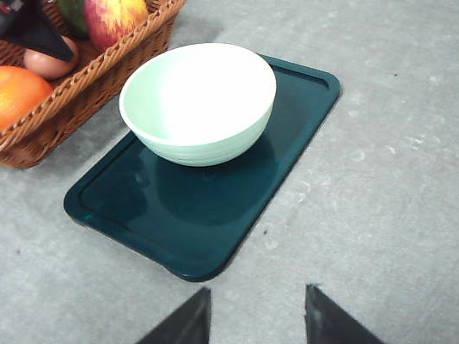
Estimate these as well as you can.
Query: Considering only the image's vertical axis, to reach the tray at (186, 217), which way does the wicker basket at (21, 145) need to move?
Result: Down
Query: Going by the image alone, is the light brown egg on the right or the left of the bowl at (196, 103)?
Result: Left
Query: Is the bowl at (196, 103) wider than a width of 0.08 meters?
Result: Yes
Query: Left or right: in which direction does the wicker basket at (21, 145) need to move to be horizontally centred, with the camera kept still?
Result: Right
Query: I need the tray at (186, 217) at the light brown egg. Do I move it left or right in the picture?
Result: Left
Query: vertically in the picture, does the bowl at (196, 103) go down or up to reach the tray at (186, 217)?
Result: Down
